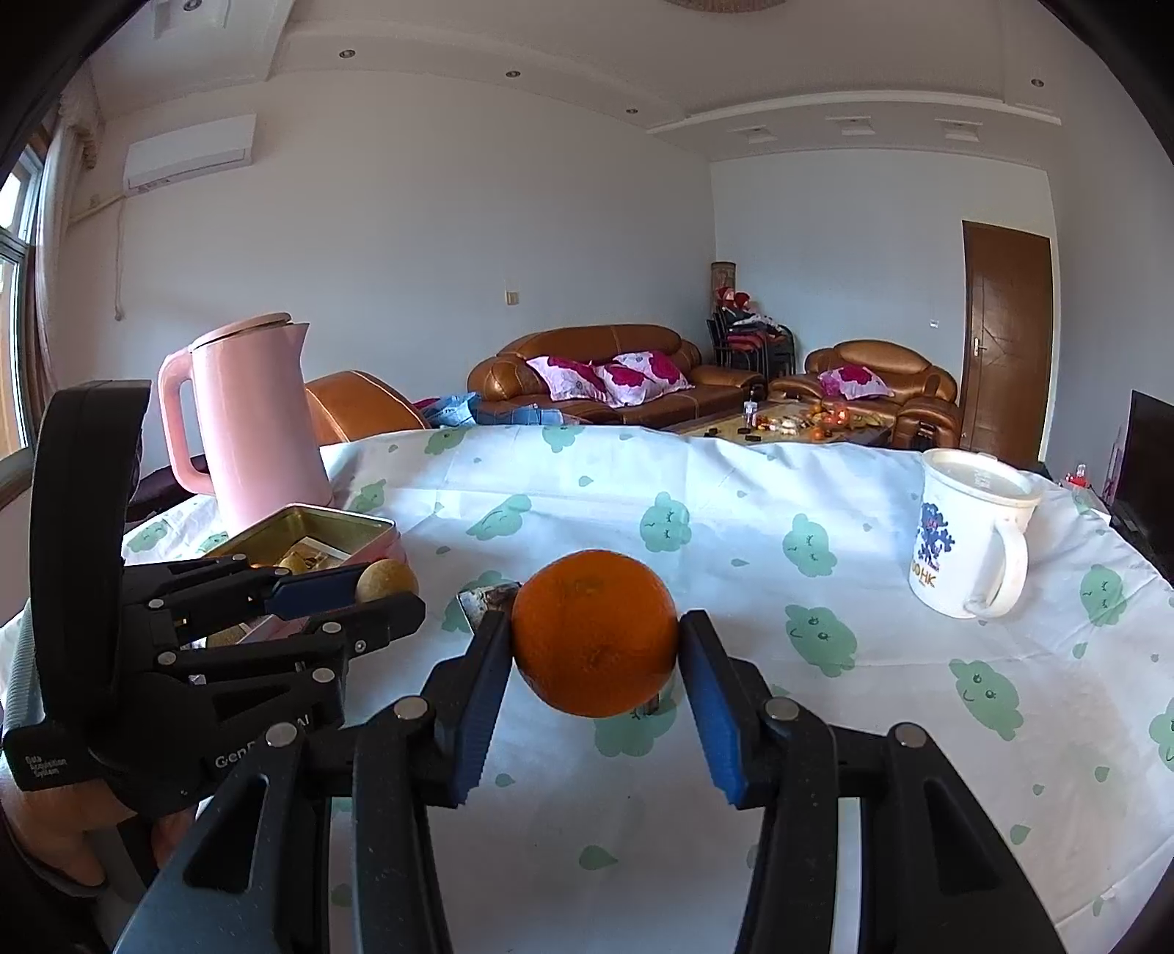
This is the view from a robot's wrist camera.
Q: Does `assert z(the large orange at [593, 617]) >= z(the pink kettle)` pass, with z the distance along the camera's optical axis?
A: no
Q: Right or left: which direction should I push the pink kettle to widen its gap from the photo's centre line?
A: left
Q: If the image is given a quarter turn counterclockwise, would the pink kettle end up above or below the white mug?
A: below
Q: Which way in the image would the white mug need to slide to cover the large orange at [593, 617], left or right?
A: left
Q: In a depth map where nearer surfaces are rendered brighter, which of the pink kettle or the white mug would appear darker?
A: the pink kettle
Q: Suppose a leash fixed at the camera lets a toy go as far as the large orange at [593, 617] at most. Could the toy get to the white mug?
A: no
